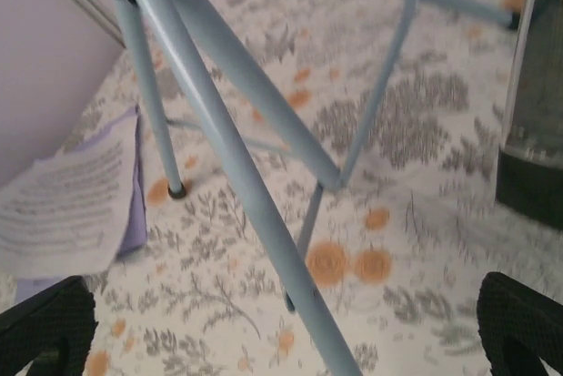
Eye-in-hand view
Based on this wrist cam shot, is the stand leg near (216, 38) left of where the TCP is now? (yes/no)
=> yes
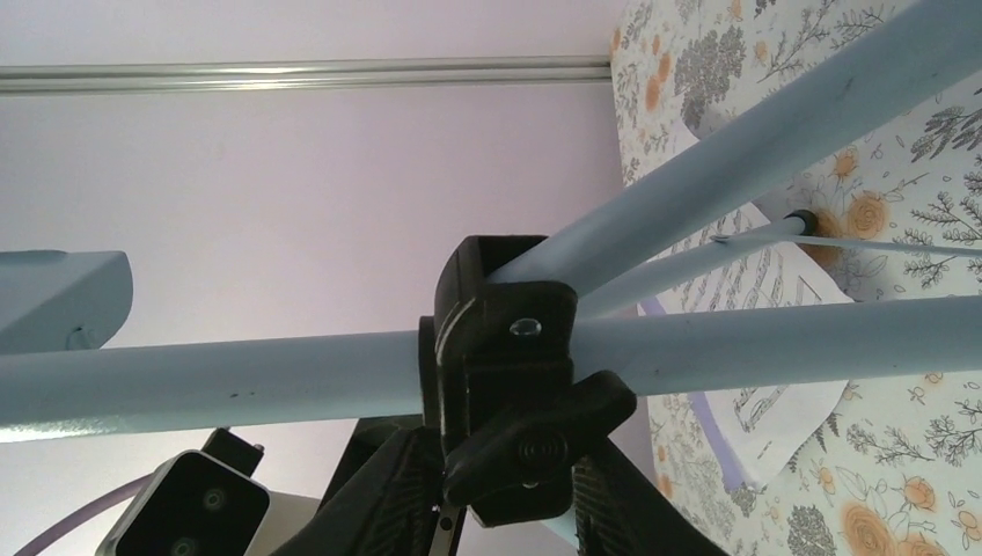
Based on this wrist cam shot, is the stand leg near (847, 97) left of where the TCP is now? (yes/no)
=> no
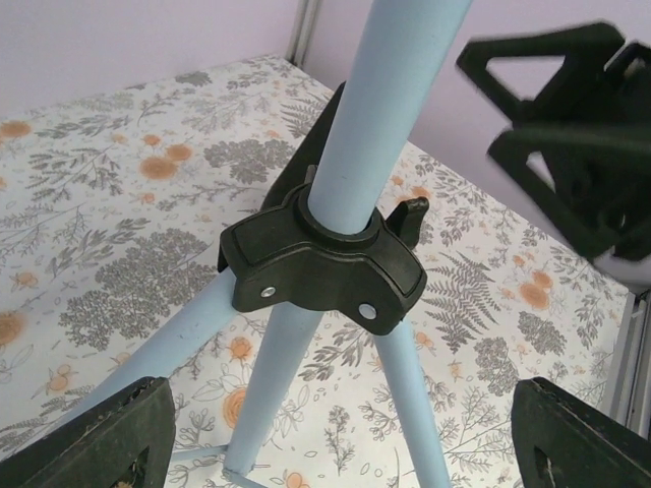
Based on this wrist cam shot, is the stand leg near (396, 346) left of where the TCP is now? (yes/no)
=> no
